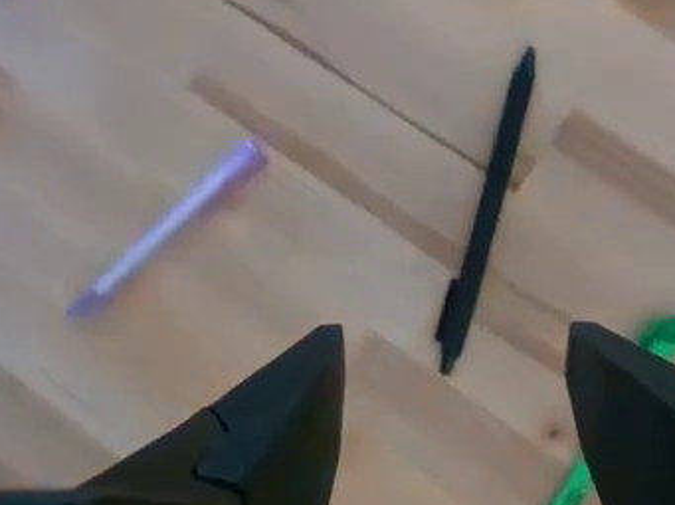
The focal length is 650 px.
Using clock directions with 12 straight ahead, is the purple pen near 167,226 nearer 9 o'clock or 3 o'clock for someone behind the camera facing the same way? 9 o'clock
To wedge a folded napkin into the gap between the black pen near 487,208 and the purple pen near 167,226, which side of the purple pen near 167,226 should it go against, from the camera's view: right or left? right
